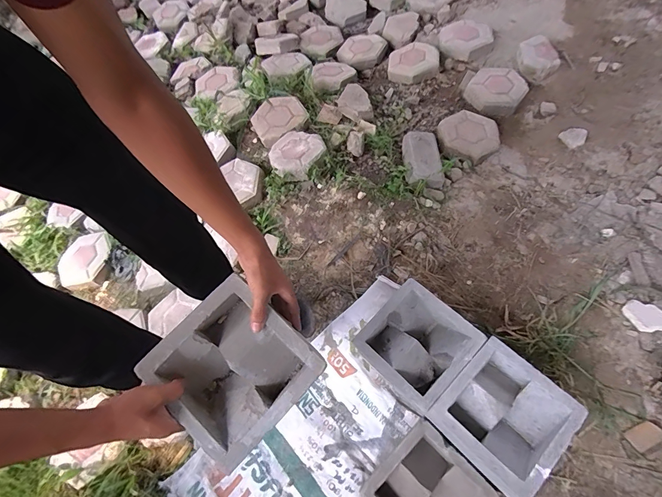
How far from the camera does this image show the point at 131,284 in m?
1.178

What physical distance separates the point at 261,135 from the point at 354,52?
0.600 m

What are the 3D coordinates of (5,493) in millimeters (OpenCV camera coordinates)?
(-793, 598, 851)

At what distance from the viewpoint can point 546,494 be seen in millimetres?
740

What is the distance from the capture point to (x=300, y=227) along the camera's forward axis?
1.129 m

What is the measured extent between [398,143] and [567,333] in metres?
0.751

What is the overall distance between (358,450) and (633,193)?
113.5cm

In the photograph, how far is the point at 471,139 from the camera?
46.45 inches

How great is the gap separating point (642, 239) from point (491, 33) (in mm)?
956

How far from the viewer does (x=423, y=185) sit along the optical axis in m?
1.081

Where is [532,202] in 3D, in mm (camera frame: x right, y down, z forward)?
(643, -148, 1114)

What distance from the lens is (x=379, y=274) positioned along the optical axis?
1022 mm

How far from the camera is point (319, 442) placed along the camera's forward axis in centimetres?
84.9

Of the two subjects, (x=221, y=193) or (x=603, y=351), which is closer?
(x=221, y=193)

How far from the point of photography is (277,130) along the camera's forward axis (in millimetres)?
1263

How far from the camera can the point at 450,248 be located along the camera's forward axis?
100.8 centimetres

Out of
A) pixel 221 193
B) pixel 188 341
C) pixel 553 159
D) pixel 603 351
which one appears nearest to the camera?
pixel 221 193

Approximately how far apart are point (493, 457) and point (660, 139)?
129.2 cm

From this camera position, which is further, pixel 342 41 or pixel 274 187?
pixel 342 41

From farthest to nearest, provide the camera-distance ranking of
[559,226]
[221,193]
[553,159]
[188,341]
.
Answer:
[553,159], [559,226], [188,341], [221,193]

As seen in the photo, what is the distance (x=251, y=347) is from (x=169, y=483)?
1.957 ft

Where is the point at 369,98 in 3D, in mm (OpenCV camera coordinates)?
(150, -583, 1357)
